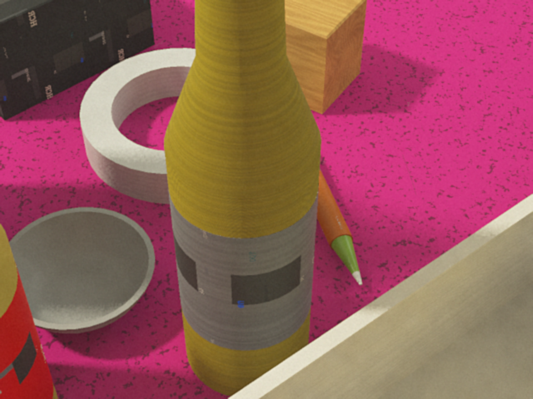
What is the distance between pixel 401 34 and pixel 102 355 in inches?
12.31

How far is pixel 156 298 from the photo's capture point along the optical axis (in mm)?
465

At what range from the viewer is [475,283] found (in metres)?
0.414

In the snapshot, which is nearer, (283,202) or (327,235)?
(283,202)

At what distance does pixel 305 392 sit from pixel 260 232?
7.2 cm

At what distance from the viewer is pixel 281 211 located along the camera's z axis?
0.336m

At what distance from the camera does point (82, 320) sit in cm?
45.0

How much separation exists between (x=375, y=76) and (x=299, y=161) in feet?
0.904

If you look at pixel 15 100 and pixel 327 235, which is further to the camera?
pixel 15 100

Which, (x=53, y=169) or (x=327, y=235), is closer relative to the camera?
(x=327, y=235)

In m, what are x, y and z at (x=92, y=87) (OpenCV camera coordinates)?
(-0.104, -0.067, 0.543)

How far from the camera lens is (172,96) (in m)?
0.574

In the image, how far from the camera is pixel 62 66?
22.20 inches

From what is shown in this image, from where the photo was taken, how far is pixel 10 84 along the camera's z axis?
0.544m

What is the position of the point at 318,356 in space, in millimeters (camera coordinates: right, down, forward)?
(20, 61, 353)

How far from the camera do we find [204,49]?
0.989 ft

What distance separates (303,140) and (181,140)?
0.044 meters
